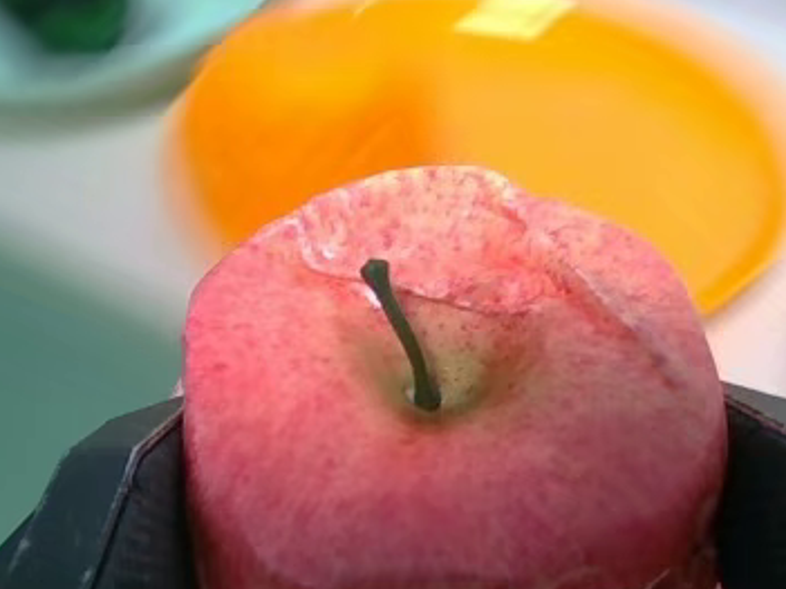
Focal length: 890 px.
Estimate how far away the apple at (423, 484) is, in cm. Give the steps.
Real size ≈ 5.0 cm
Edges: (187, 490), (722, 478)
Apparent size = √((722 − 187)² + (490 − 478)²) = 535 px
Distance = focal length × real size / apparent size = 890 × 5.0 / 535 = 8.3 cm
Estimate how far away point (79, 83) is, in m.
0.32
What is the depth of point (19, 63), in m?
0.34
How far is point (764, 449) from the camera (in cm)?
8.1
